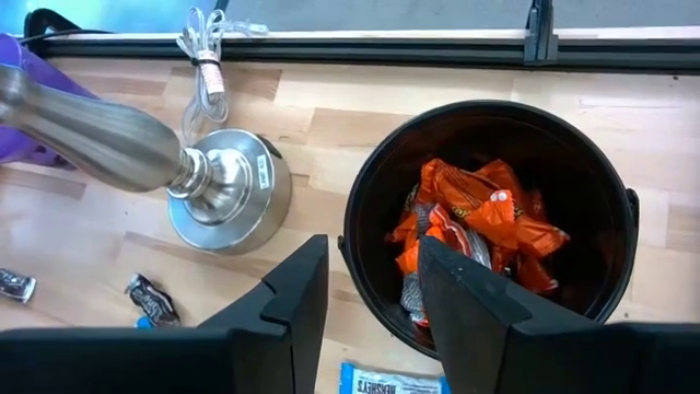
The black basket near (596, 174) sits 7 inches from the camera.
Of the spot at (532, 221) and the spot at (96, 317), the one sitting further away is the spot at (96, 317).
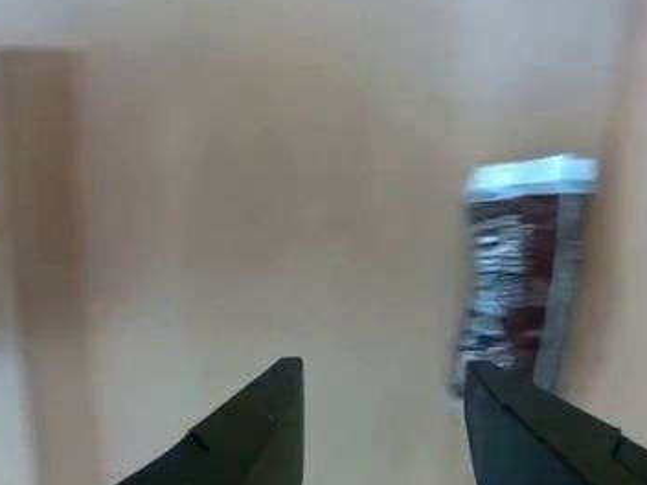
The spot at (546, 191) sits 6 inches from the camera.
Of the brown bar near (515, 272) and the spot at (541, 467), the one sitting further away is the brown bar near (515, 272).
